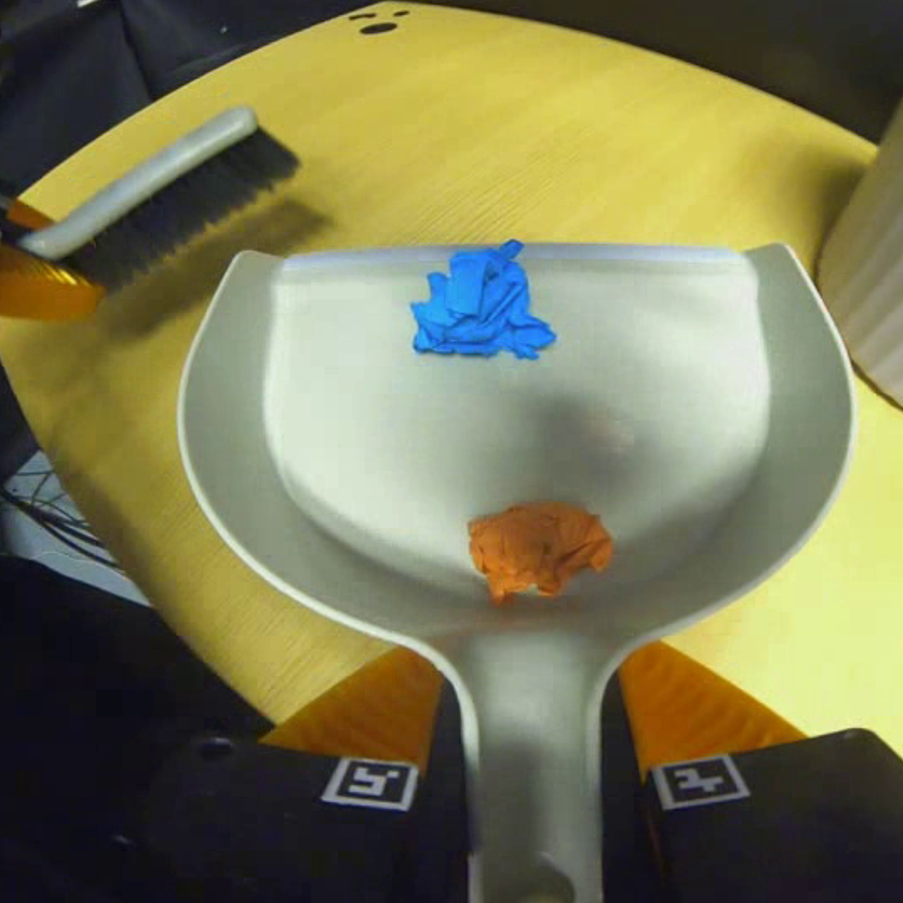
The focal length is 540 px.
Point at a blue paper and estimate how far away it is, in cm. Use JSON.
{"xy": [478, 318], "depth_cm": 17.6}
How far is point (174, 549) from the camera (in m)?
0.211
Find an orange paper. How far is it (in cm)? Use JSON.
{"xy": [537, 542], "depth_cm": 14.7}
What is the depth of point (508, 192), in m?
0.324
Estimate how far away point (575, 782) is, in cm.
7.1
